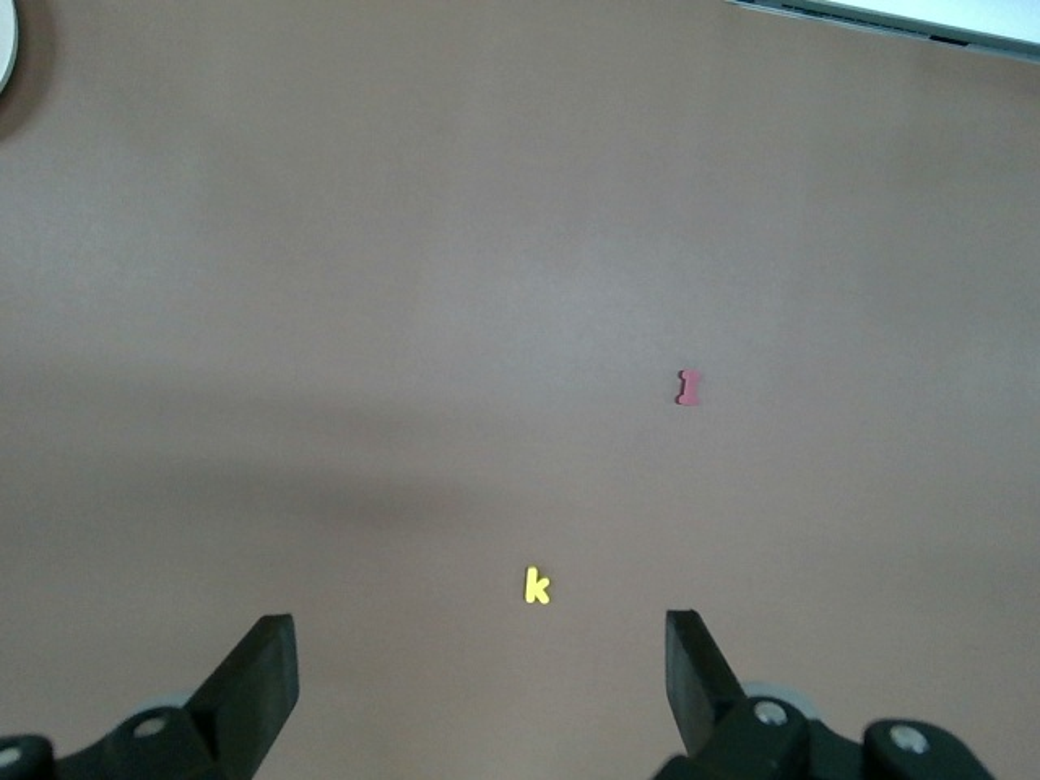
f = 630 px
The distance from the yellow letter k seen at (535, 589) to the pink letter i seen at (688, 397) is 22.6 cm.
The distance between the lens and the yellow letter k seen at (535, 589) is 58.2 cm.
